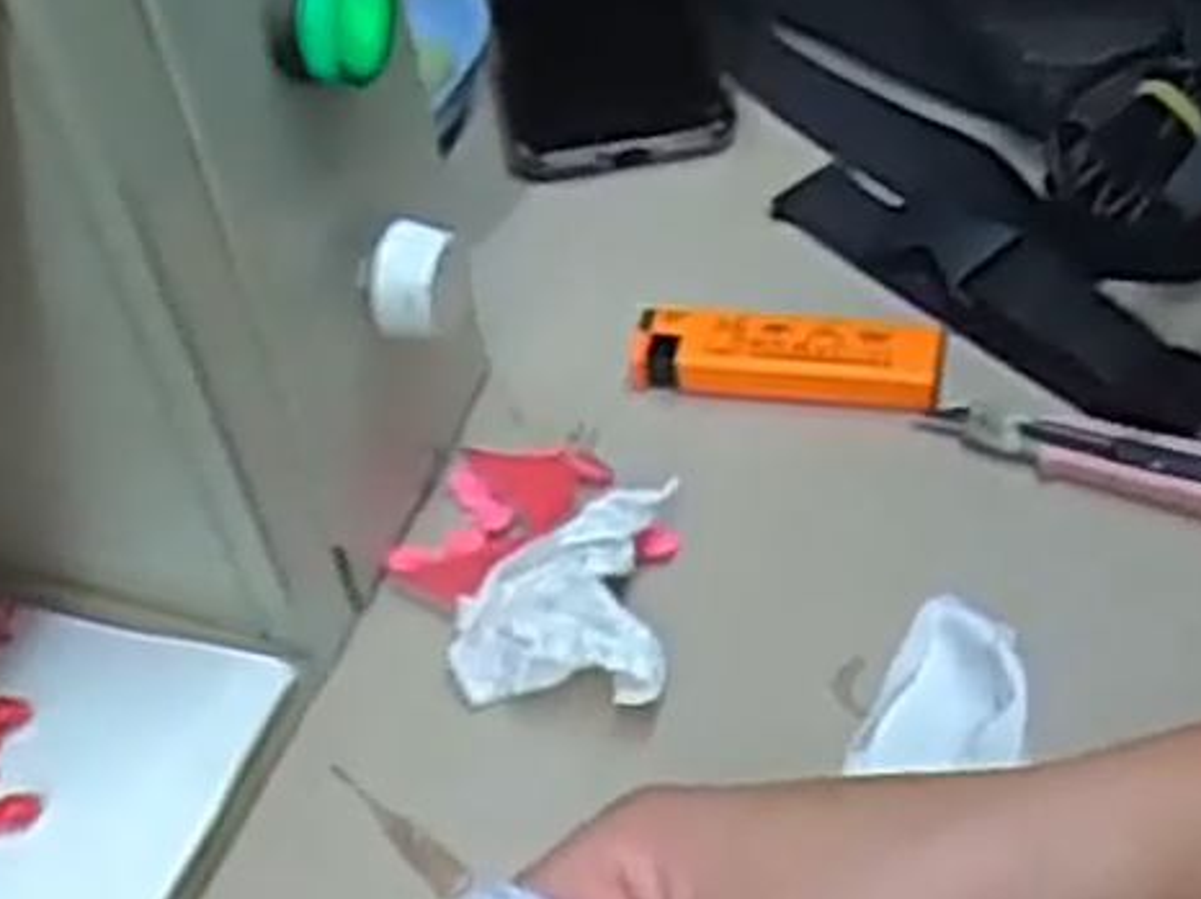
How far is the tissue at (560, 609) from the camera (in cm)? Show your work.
Opposite edges: (447, 655), (665, 656)
Real size ≈ 5.2 cm
Apparent size = √((665 - 447)² + (656 - 655)²) = 218 px
Focal length ≈ 1930 px
Distance from the camera = focal length · real size / apparent size = 1930 · 5.2 / 218 = 46.0 cm
